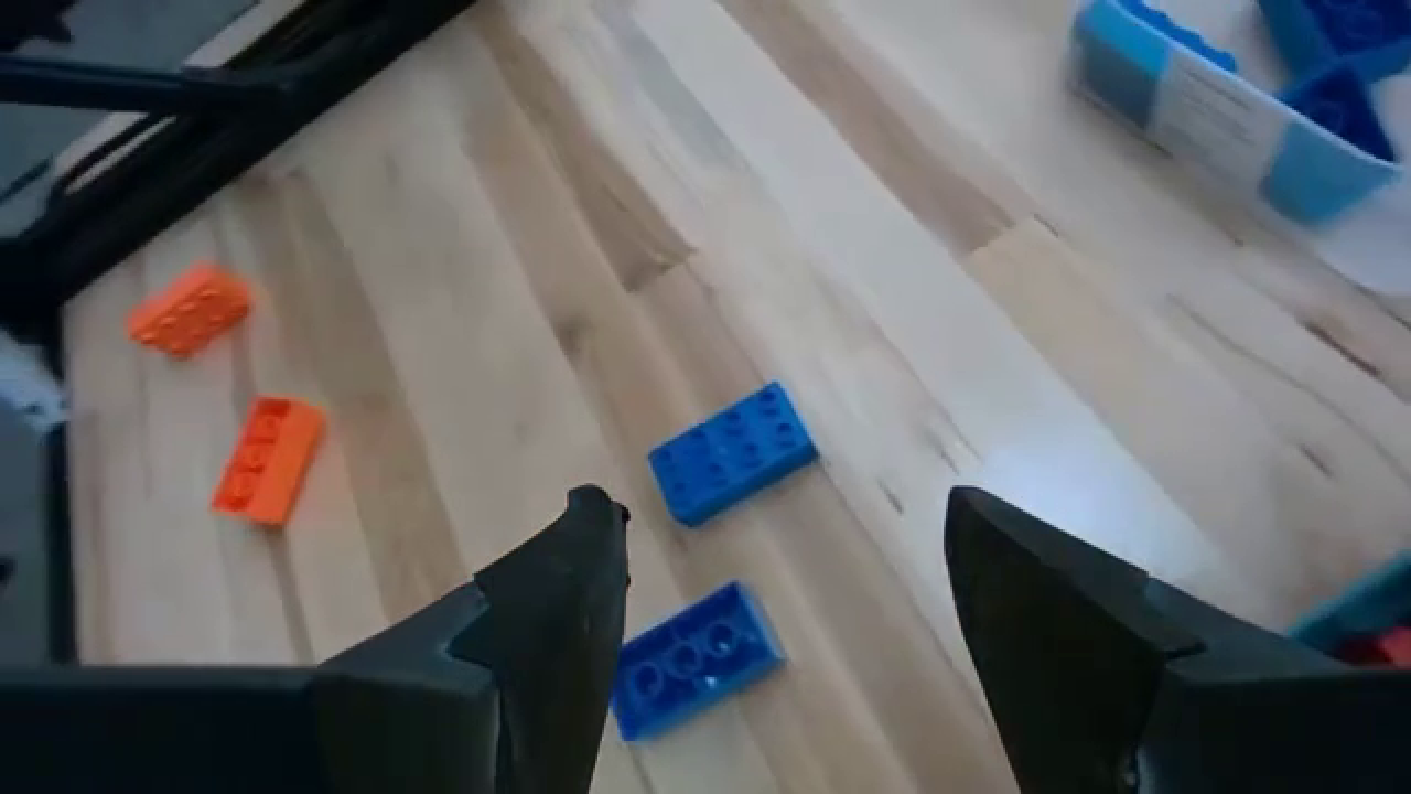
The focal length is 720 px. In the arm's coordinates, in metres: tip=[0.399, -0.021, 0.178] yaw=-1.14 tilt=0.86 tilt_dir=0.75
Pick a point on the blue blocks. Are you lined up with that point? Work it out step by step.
Blue blocks: at (695, 653)
Spot straight below the gripper: (912, 651)
Offset right in the picture ≈ -0.077 m
Offset up in the picture ≈ -0.001 m
Picture right, in the arm's axes = (cos(yaw), sin(yaw)) = (cos(-1.14), sin(-1.14)) = (0.418, -0.909)
Picture up, in the arm's axes = (-sin(yaw), cos(yaw)) = (0.909, 0.418)
Move = offset right × picture right + offset up × picture up = -0.077 × (0.418, -0.909) + (-0.001) × (0.909, 0.418) = (-0.033, 0.070) m
New position = tip + move = (0.399, -0.021) + (-0.033, 0.070) = (0.366, 0.049) m
Distance to move = √((-0.033)² + 0.070²) = 0.077 m
Lined up (within 0.02 m)? 0.077 ≥ 0.02, so no
